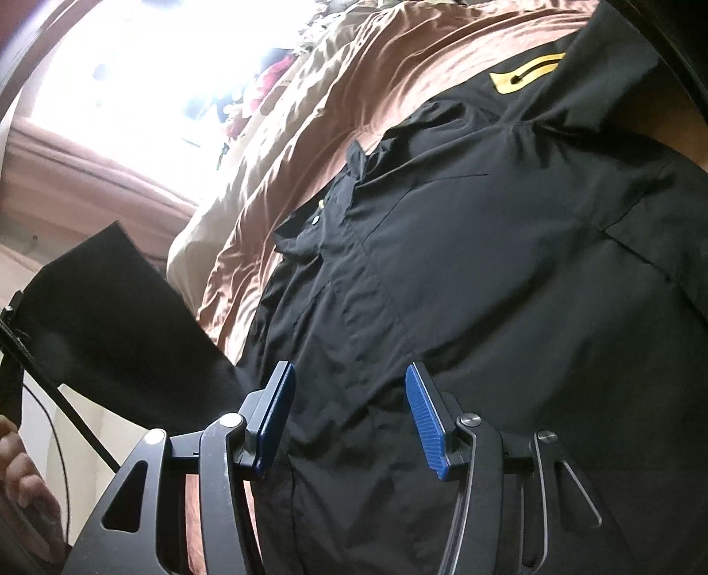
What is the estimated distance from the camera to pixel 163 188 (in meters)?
1.140

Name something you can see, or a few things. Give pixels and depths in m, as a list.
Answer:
- sheet (336, 105): 0.496 m

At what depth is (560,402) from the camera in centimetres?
11.1

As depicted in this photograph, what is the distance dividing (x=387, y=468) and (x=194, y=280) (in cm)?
99.1

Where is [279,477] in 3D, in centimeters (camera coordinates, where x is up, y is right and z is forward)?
(-24.3, -9.3, 30.4)

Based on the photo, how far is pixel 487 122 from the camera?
0.227 metres

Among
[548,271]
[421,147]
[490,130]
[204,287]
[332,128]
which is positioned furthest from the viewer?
[204,287]

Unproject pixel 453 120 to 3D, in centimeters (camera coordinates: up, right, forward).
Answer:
(22.3, 13.3, 27.2)

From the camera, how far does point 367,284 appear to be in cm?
30.2

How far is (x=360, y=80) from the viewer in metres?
0.456

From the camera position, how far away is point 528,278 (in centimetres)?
15.6

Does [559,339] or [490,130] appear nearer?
[559,339]

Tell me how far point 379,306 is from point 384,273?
0.120 feet

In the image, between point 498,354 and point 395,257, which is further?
point 395,257

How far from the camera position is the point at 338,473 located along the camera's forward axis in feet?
0.754

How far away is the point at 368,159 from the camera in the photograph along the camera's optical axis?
14.62 inches

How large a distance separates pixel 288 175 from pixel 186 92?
1.447m

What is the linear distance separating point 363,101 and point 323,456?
0.629 m
